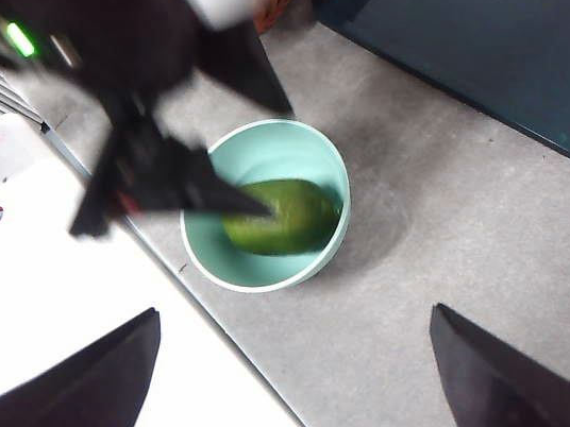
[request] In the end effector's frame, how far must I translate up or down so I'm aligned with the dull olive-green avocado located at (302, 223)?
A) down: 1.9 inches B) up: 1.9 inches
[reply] A
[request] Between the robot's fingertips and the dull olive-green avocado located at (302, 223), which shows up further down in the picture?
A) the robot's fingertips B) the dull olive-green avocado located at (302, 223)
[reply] A
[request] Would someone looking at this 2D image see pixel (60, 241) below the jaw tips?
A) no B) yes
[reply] A
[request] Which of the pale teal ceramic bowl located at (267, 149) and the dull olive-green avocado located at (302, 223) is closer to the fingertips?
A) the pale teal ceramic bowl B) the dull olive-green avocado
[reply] B
